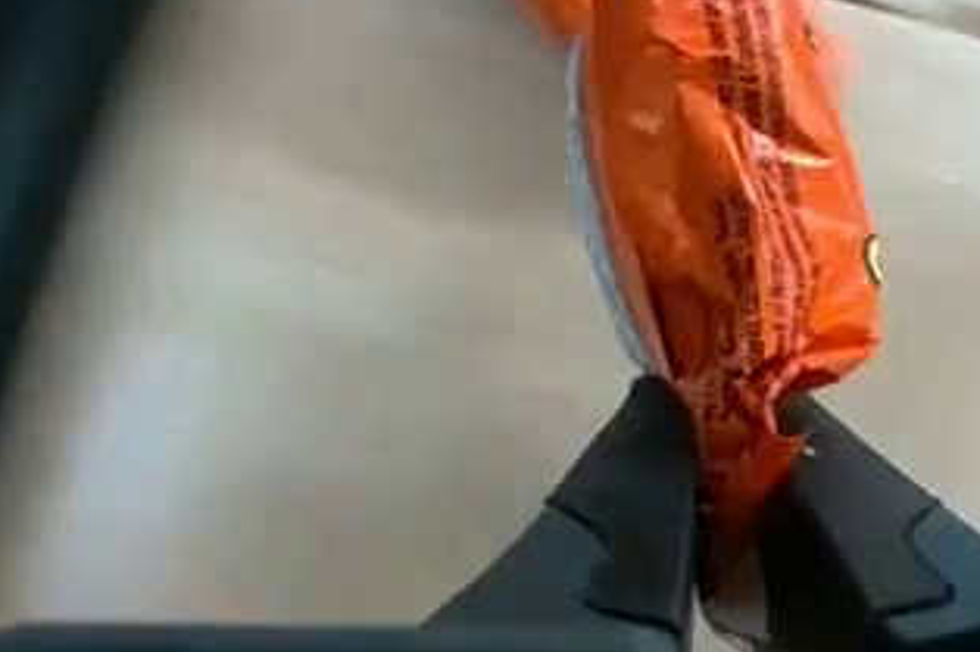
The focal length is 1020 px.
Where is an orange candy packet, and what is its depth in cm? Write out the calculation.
Location: (722, 198)
Endpoints: (583, 183), (837, 119)
Size in the image = sqrt((837 - 583)**2 + (183 - 119)**2) = 262 px
Real size ~ 2.4 cm
Distance = focal length * real size / size in the image = 1020 * 2.4 / 262 = 9.3 cm
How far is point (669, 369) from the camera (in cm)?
9.0
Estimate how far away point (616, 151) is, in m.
0.093
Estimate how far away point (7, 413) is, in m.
0.130
